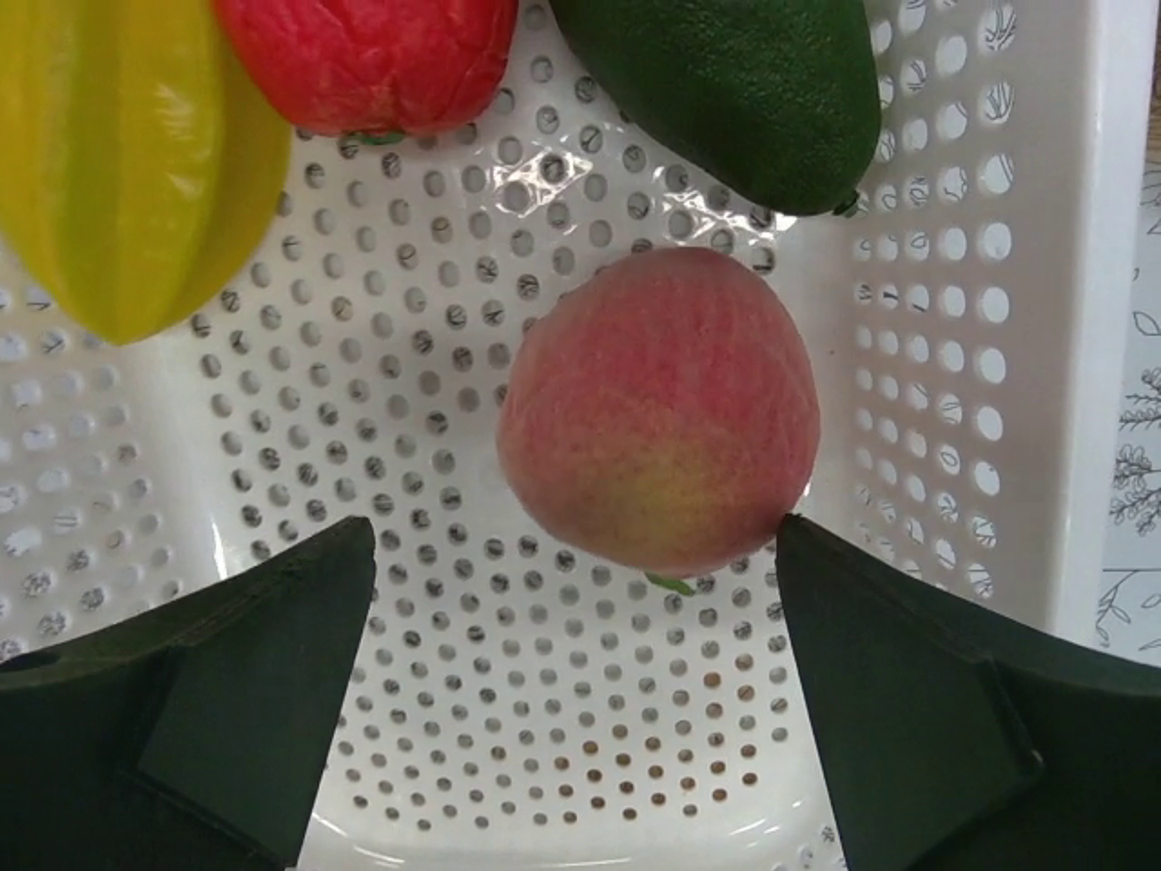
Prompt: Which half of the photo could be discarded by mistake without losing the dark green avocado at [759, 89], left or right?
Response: left

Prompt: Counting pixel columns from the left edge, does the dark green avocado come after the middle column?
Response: yes

